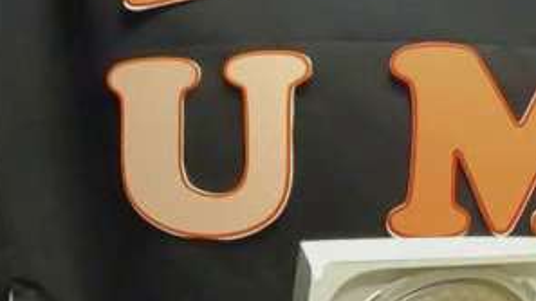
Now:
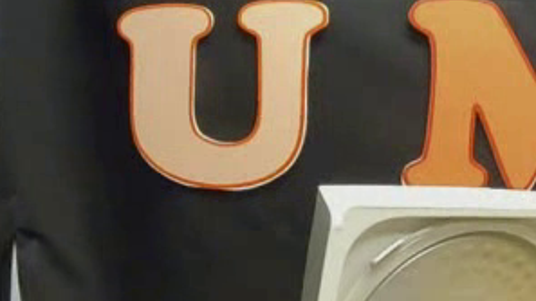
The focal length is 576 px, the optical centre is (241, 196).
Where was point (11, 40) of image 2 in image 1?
[4, 91]
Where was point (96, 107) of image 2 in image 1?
[87, 159]
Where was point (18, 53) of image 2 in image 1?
[11, 104]
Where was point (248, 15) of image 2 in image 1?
[233, 67]
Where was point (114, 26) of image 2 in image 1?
[104, 79]
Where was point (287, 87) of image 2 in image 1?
[273, 138]
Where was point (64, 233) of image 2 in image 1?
[58, 282]
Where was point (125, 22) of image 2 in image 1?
[114, 75]
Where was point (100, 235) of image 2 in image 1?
[94, 282]
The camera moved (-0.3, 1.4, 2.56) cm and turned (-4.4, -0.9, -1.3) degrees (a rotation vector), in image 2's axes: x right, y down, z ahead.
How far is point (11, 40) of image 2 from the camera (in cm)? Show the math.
Match in image 1: (4, 91)
Lens distortion: too large to triangulate
Estimated depth ≈ 91.8 cm
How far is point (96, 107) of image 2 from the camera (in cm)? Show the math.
Match in image 1: (87, 159)
Lens distortion: too large to triangulate
Estimated depth ≈ 95.0 cm
